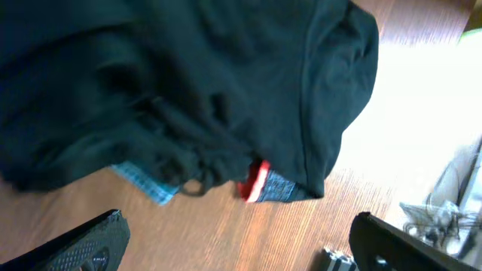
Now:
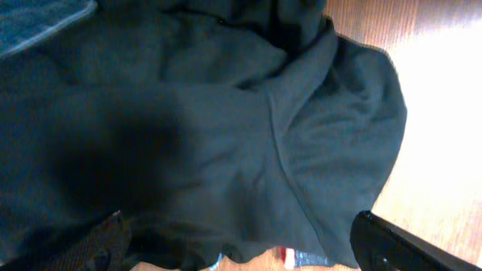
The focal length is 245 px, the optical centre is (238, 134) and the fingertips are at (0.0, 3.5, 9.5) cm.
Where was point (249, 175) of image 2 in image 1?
[273, 78]
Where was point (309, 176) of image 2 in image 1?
[318, 98]
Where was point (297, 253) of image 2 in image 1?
[267, 184]
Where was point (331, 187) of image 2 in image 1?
[329, 114]
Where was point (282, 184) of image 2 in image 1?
[294, 99]
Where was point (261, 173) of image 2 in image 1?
[283, 81]
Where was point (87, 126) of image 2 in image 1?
out of view
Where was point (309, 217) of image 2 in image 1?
[305, 138]
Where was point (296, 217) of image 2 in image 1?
[293, 136]
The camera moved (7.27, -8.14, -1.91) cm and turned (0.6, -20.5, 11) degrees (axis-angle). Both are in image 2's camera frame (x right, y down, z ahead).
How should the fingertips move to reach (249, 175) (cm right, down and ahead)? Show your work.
Same point in image 1: (273, 78)
Lens distortion: small
Without the rotation = (273, 78) rotated by (-0.6, 20.5, -11) degrees = (358, 59)
Parallax in y = 59 - 175 = -116 px
Pixels from centre = 59 - 134 = -75 px
Depth = (focal length × move down - pixels from centre × move ahead) / parallax = (245 × (-8.14) - (-75) × (-1.91)) / (-116) = (-1994.3 - 143.25) / (-116) = -2137.55 / (-116) = 18.4 cm
Right of the camera = (x - centre x) × depth / focal length = (249 - 238) × 18.4 / 245 = 0.8 cm
Down from the camera = (y - centre y) × depth / focal length = (175 - 134) × 18.4 / 245 = 3.1 cm
Offset = (right, down, depth) - fingertips = (0.8, 3.1, 18.4) - (0.0, 3.5, 9.5) = (0.8, -0.4, 8.9) cm
Would closing now pinch that exact spot? no
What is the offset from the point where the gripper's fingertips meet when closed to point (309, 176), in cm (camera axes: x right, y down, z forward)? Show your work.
Same point in image 1: (318, 98)
Lens distortion: small
Without the rotation = (318, 98) rotated by (-0.6, 20.5, -11) degrees = (422, 66)
Parallax in x = 422 - 309 = 113 px
Pixels from centre = 422 - 238 = 184 px
Depth = (focal length × move right - pixels from centre × move ahead) / parallax = (245 × 7.27 - 184 × (-1.91)) / 113 = (1781.15 - (-351.44)) / 113 = 2132.59 / 113 = 18.9 cm
Right of the camera = (x - centre x) × depth / focal length = (309 - 238) × 18.9 / 245 = 5.5 cm
Down from the camera = (y - centre y) × depth / focal length = (176 - 134) × 18.9 / 245 = 3.2 cm
Offset = (right, down, depth) - fingertips = (5.5, 3.2, 18.9) - (0.0, 3.5, 9.5) = (5.5, -0.3, 9.4) cm
Would closing now pinch that exact spot? no
